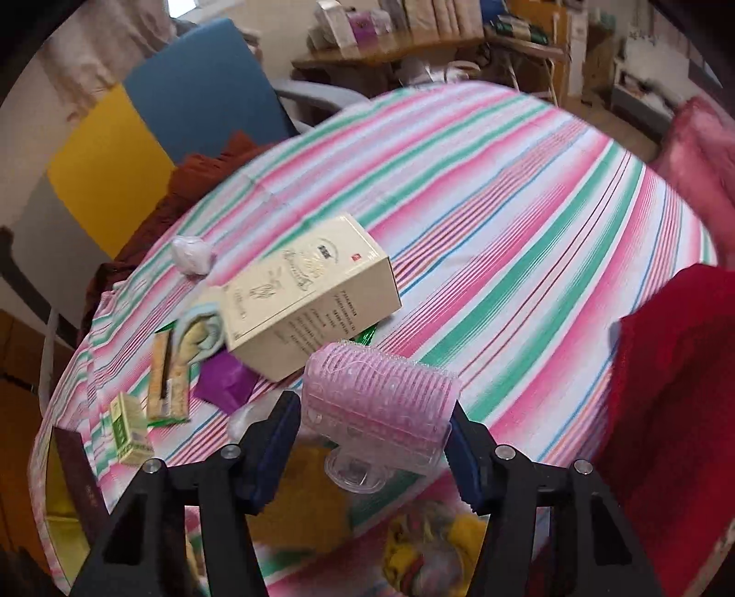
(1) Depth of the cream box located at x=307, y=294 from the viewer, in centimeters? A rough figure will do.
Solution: That's 14 centimeters.
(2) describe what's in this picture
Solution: A two-fingered gripper holds a pink, clear plastic roller-like item above a table with a striped cloth, with a cream box and other small items on it and a chair behind.
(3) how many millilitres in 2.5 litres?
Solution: 2500 ml
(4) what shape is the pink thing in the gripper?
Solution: It's roughly cylindrical.
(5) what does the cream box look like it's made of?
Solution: Cardboard
